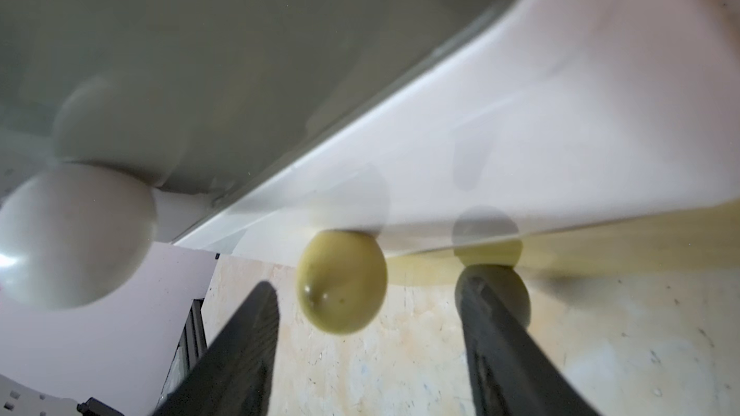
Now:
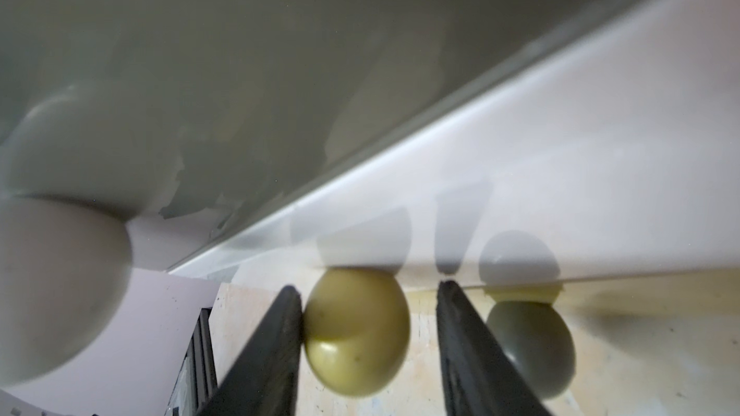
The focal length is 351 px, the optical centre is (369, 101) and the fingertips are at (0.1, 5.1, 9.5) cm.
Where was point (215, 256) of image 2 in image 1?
[221, 221]
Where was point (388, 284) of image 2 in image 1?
[369, 245]
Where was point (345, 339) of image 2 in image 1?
[331, 286]
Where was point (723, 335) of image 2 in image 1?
[660, 283]
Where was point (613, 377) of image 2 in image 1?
[570, 326]
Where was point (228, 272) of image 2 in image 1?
[230, 241]
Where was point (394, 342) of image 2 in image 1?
[372, 288]
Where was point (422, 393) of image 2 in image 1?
[408, 357]
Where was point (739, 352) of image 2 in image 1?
[671, 295]
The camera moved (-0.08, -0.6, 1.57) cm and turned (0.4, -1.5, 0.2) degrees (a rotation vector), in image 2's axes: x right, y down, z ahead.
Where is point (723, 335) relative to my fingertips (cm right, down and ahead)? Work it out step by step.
Same point in image 1: (660, 283)
Lens distortion: small
Without the rotation = (660, 283) rotated by (-0.4, 1.5, -0.2) degrees = (678, 289)
Parallax in y = 289 − 335 = -46 px
Pixels from centre = 289 − 101 = 188 px
Depth = (focal length × move down − pixels from centre × move ahead) / parallax = (351 × (-0.6) − 188 × 1.57) / (-46) = (-210.6 − 295.16) / (-46) = -505.76 / (-46) = 11.0 cm
Right of the camera ≈ 11.1 cm
Down from the camera ≈ 6.9 cm
From the fingertips = (right, down, depth) − fingertips = (11.1, 6.9, 11.0) − (0.1, 5.1, 9.5) = (11.0, 1.8, 1.5) cm
If I closed now, would that point be between the fingertips? no
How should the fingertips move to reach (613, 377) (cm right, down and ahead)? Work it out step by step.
Same point in image 1: (570, 326)
Lens distortion: small
Without the rotation = (570, 326) rotated by (-0.4, 1.5, -0.2) degrees = (584, 332)
Parallax in y = 332 − 377 = -45 px
Pixels from centre = 332 − 101 = 231 px
Depth = (focal length × move down − pixels from centre × move ahead) / parallax = (351 × (-0.6) − 231 × 1.57) / (-45) = (-210.6 − 362.67) / (-45) = -573.27 / (-45) = 12.7 cm
Right of the camera ≈ 8.8 cm
Down from the camera ≈ 9.3 cm
From the fingertips = (right, down, depth) − fingertips = (8.8, 9.3, 12.7) − (0.1, 5.1, 9.5) = (8.7, 4.2, 3.2) cm
If I closed now, would that point be between the fingertips? no
